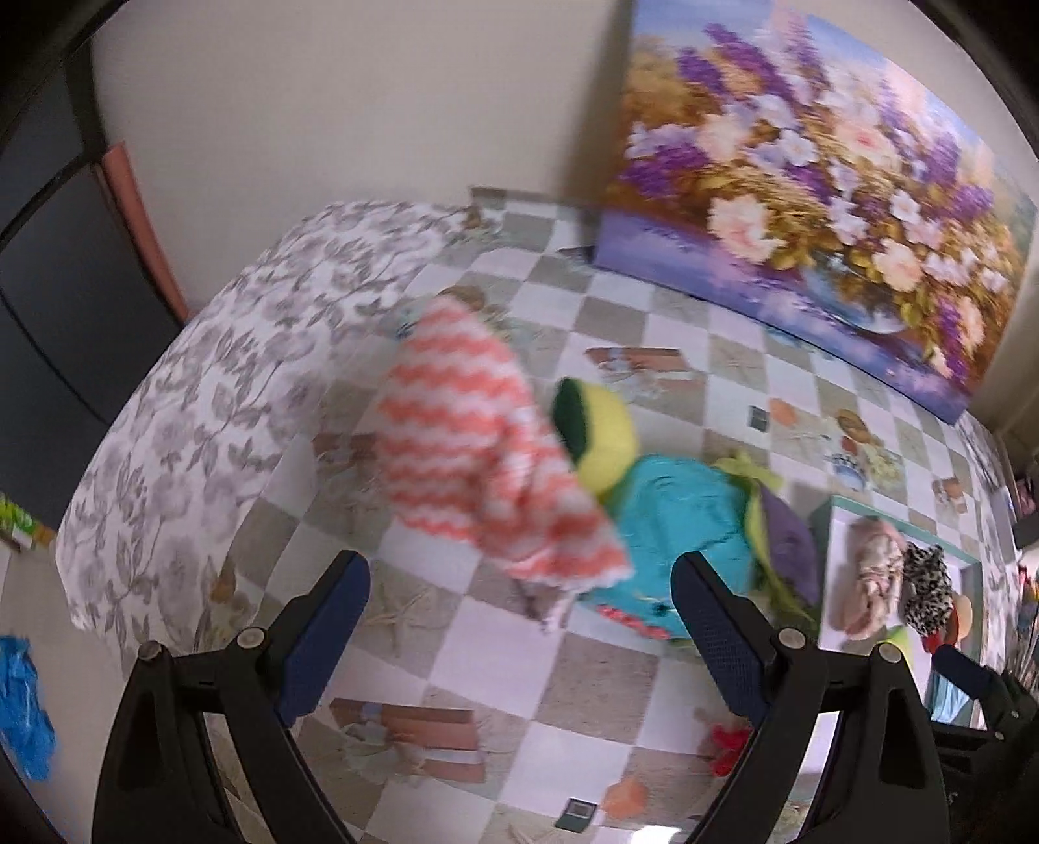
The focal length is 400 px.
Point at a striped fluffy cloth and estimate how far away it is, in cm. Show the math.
Location: (474, 467)
Opposite edges: (402, 344), (541, 583)
Size in pixels = √((541 - 402)² + (583 - 344)²) = 276 px
True size ≈ 13.0 cm
Depth = focal length · true size / size in pixels = 400 · 13.0 / 276 = 18.8 cm
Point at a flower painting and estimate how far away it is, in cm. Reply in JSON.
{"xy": [791, 183], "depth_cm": 26.5}
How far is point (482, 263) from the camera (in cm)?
41.7
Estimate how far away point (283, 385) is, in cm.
32.8
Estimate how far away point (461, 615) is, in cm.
23.1
